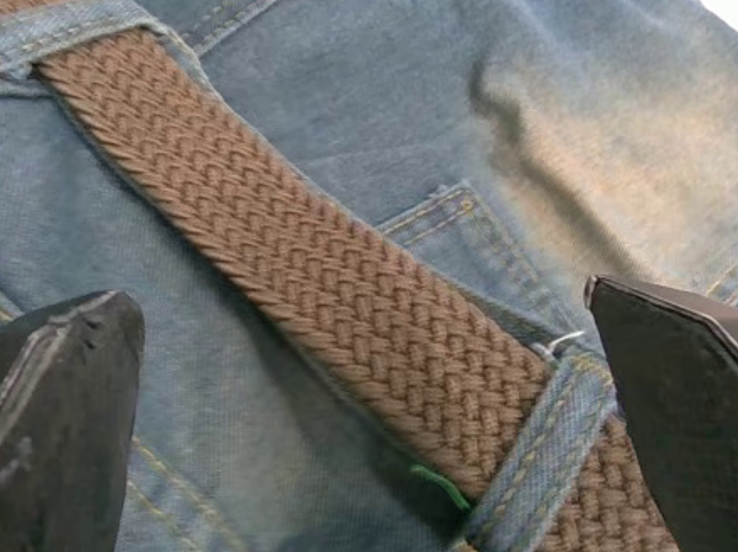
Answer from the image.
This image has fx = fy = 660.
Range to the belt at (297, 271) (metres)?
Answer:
Its depth is about 0.141 metres.
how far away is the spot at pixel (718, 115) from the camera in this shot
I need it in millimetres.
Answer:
Approximately 299 millimetres.
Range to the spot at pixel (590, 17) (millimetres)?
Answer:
I'd say 300 millimetres.
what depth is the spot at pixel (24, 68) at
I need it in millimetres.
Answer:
146 millimetres, roughly.
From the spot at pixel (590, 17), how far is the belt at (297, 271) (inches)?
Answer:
Just about 9.0 inches.
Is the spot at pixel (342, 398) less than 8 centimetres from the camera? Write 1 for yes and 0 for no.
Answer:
0
